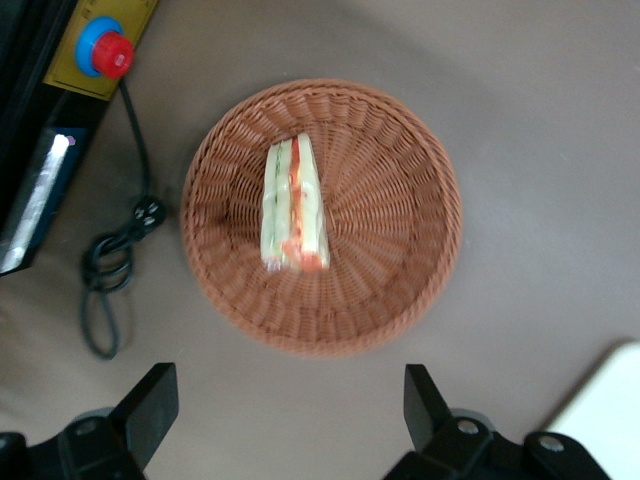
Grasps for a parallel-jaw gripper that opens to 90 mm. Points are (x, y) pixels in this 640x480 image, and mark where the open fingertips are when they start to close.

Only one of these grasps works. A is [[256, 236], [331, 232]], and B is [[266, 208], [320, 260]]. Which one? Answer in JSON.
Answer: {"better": "A", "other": "slips"}

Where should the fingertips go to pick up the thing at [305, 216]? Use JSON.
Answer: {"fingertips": [[254, 233], [334, 235]]}

